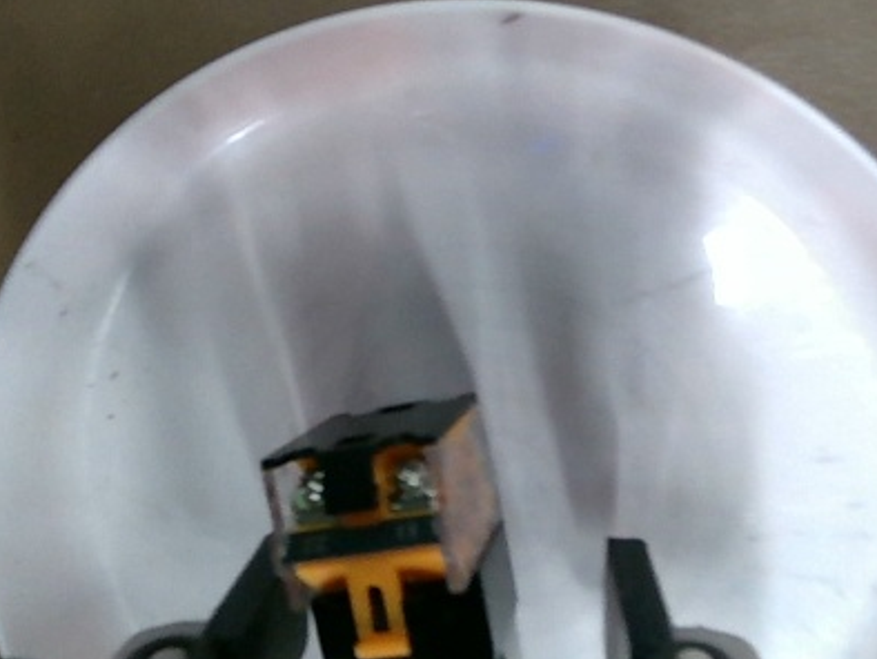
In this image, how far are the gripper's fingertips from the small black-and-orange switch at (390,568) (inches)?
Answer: 1.4 in
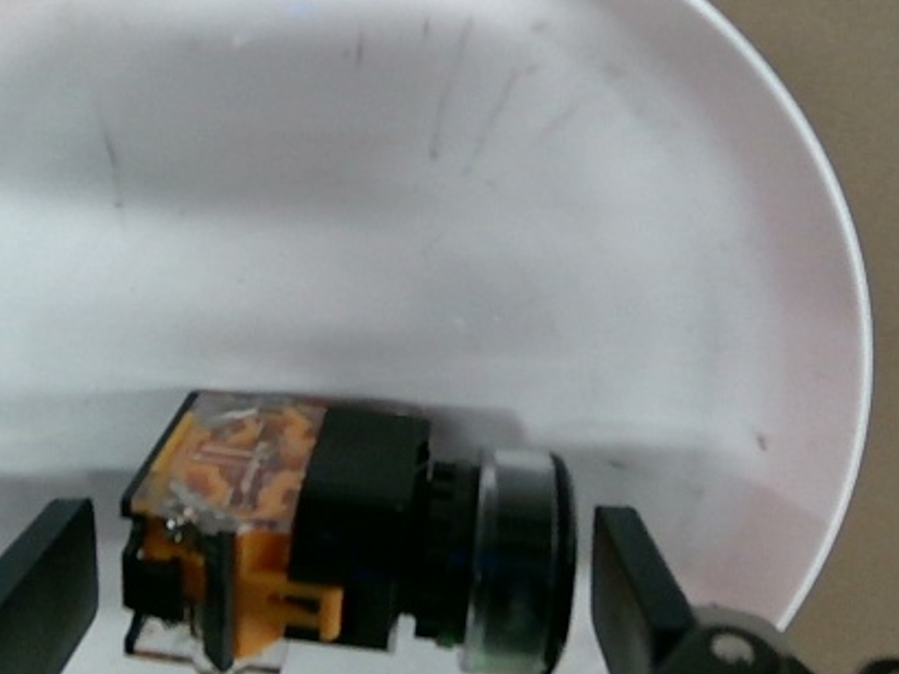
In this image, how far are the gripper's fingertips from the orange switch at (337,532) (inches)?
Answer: 1.7 in
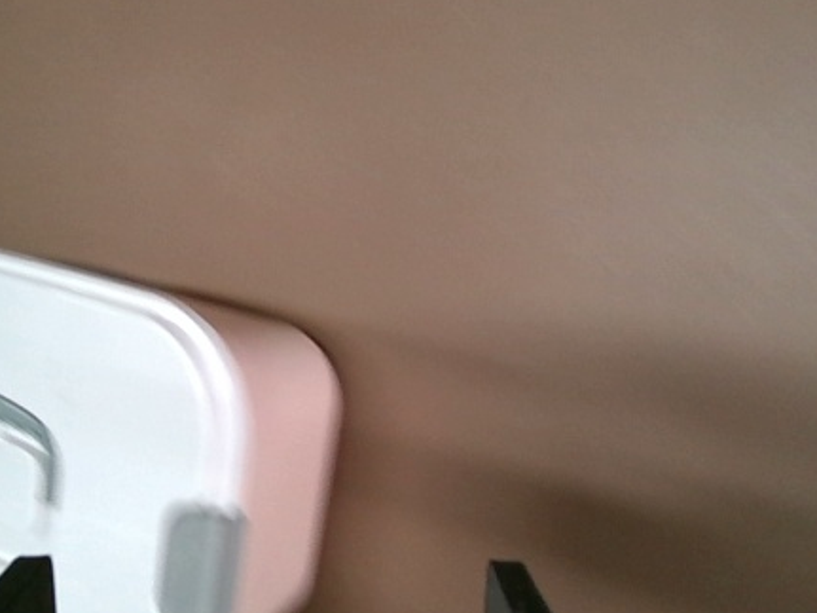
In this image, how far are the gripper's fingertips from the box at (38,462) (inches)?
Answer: 10.3 in
